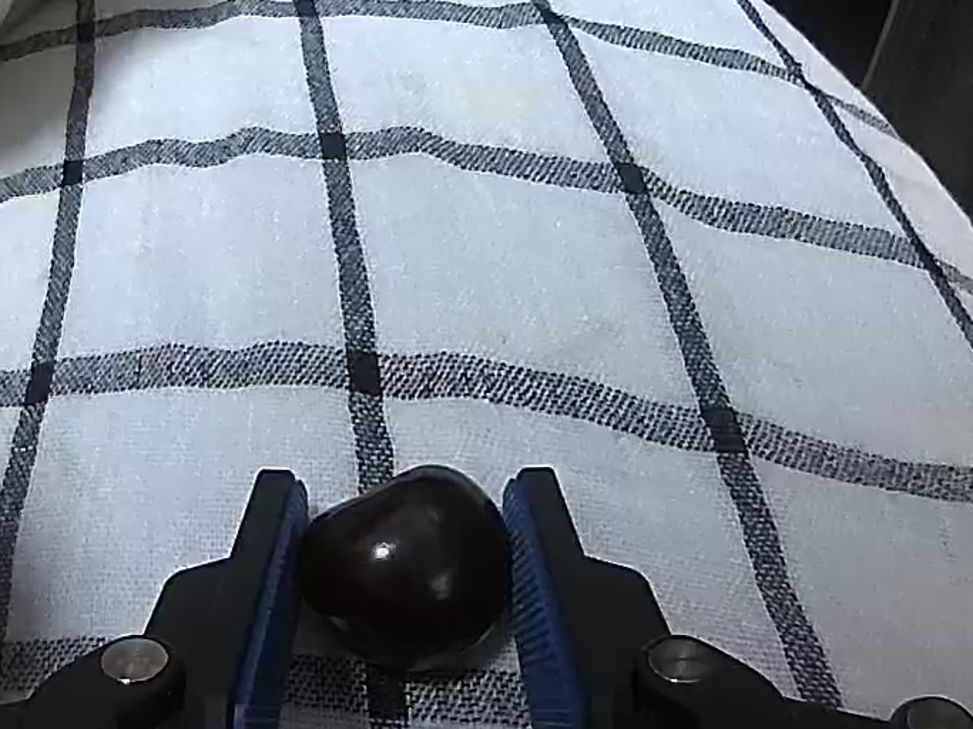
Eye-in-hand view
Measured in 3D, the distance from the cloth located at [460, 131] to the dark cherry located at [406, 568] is 9.8 cm.
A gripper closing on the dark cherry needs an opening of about 2.8 cm.
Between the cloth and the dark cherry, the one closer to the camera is the dark cherry.
